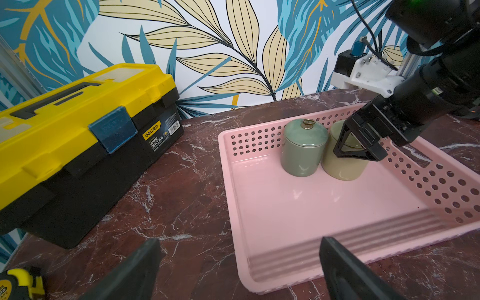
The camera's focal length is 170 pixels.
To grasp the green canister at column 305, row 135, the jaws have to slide right.
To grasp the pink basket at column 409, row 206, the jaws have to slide right.
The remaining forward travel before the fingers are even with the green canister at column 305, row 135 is twenty-two centimetres.
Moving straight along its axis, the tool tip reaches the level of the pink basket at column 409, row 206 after fifteen centimetres.
